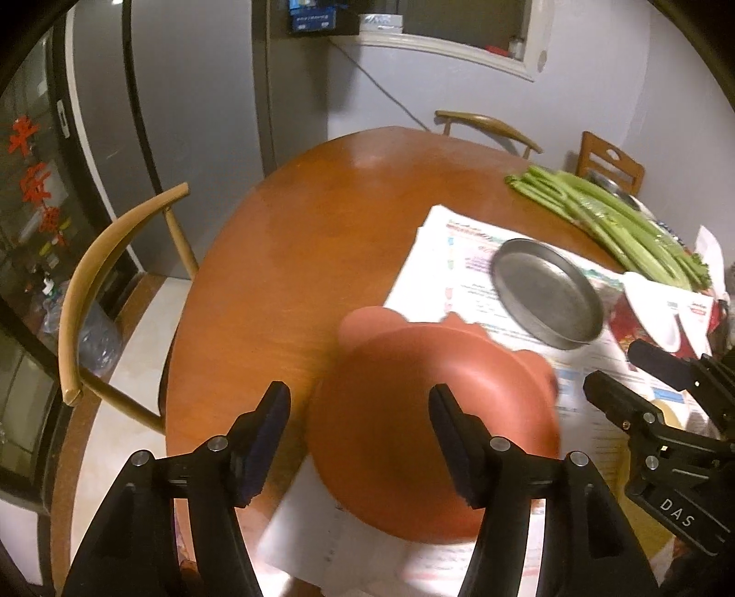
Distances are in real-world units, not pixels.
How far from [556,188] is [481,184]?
13.6 centimetres

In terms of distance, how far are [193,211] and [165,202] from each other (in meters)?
0.505

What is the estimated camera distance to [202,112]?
1.821ft

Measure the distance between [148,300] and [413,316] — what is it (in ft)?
4.796

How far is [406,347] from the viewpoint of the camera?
18.0 cm

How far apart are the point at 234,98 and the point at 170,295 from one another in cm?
101.7

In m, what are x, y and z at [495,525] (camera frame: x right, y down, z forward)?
(0.030, 0.048, 0.045)

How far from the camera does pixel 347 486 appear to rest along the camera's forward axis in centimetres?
12.5

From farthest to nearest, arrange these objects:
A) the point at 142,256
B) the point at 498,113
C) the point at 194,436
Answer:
the point at 142,256 → the point at 498,113 → the point at 194,436

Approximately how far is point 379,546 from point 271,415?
109mm

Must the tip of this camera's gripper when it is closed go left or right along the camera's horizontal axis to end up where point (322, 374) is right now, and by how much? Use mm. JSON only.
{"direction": "left", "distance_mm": 27}

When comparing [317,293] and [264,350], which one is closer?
[264,350]

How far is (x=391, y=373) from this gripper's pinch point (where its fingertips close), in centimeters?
4.9

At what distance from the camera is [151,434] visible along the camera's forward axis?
2.438ft

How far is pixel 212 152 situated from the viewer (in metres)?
0.665

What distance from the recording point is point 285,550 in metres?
0.115

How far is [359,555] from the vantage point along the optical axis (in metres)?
0.117

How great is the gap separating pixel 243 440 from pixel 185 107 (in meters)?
0.925

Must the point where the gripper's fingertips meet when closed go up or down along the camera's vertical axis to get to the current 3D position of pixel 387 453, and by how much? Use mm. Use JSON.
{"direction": "down", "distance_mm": 47}

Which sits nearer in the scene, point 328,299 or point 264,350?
point 264,350

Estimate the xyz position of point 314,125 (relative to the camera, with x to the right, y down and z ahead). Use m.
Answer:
(-0.203, -0.792, 0.991)

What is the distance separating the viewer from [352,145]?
1.510 feet

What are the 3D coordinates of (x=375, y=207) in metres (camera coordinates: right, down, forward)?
(0.016, -0.126, 0.322)

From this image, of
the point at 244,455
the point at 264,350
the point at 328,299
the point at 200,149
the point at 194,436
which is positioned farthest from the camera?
the point at 200,149

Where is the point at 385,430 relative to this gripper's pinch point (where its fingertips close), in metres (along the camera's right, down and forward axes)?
(0.014, 0.035, 0.030)

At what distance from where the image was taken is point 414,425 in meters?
0.165

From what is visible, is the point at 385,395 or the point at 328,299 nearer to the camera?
the point at 385,395
